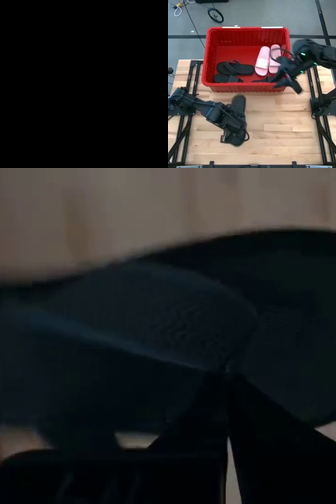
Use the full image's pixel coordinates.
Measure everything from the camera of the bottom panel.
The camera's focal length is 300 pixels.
Relative to point [190, 324], point [120, 194] is further back by 8.3 in.
The scene depth at the ribbed footbed near [178, 326] is 4.6 in.
The distance separating point [135, 392] and the ribbed footbed near [178, 326] is roughly 1.8 in.
Along the camera's viewing axis, point [135, 392] is 5.7 in out.
